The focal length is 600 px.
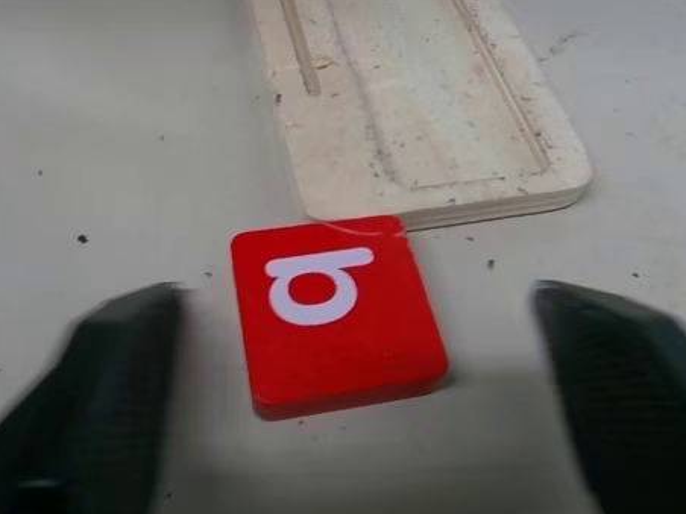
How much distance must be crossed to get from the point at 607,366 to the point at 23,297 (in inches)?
3.50

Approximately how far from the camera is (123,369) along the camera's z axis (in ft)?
0.24

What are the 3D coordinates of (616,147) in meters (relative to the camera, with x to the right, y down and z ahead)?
(0.057, -0.023, 0.129)

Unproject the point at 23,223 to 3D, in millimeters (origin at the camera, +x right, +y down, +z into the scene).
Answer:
(-57, -6, 104)

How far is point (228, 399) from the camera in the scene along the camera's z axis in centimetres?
9.2

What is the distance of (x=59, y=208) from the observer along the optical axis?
10.6 cm

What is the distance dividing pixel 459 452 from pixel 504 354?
1.9cm

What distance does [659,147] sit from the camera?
0.427ft

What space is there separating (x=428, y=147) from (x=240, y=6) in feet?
0.19

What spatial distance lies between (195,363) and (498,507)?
0.162 feet

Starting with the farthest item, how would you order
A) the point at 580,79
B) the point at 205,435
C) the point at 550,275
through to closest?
the point at 580,79 > the point at 550,275 > the point at 205,435

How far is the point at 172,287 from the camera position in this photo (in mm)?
99

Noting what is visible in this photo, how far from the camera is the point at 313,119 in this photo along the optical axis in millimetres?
121

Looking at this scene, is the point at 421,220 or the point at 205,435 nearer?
the point at 205,435

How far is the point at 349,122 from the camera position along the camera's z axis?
0.12 m

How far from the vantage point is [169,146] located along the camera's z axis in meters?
0.12

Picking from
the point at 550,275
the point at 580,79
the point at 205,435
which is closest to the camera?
the point at 205,435

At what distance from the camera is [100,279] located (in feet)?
0.33

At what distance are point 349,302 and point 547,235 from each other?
0.138 feet

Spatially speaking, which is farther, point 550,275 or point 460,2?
point 460,2

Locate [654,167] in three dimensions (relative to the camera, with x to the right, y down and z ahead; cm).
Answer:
(6.4, -1.9, 12.7)

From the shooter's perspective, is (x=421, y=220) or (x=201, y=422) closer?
(x=201, y=422)

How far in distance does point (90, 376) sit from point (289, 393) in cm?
2.9
